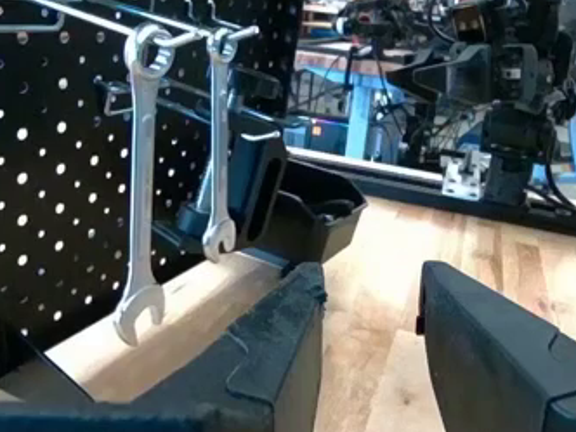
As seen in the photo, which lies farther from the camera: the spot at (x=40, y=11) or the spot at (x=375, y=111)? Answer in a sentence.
The spot at (x=375, y=111) is more distant.

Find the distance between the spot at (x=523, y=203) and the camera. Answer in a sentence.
That's 28 inches.

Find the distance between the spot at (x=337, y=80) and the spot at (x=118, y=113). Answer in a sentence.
I'd say 83 inches.

